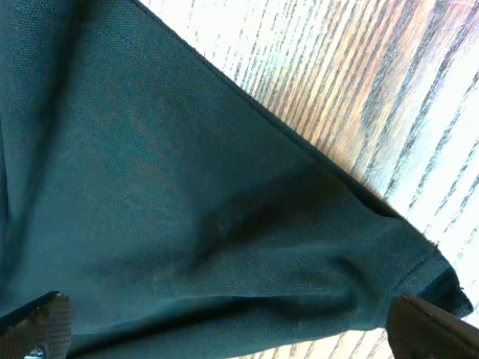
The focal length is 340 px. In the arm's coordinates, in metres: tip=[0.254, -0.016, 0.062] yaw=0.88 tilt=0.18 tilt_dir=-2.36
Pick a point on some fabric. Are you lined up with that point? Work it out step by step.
Fabric: pixel (108, 183)
Where the gripper would land: (256, 201)
Error right in the image ≈ -0.076 m
Error up in the image ≈ 0.002 m
Image right, in the arm's axes = (cos(yaw), sin(yaw)) = (cos(0.88), sin(0.88)) = (0.637, 0.771)
Image up, in the arm's axes = (-sin(yaw), cos(yaw)) = (-0.771, 0.637)
Move = error right * image right + error up * image up = -0.076 * (0.637, 0.771) + 0.002 * (-0.771, 0.637) = (-0.050, -0.057) m
New position = tip + move = (0.254, -0.016) + (-0.050, -0.057) = (0.204, -0.073) m
Length of the move = sqrt((-0.050)^2 + (-0.057)^2) = 0.076 m
Lined up (within 0.02 m)? 0.076 >= 0.02, so no
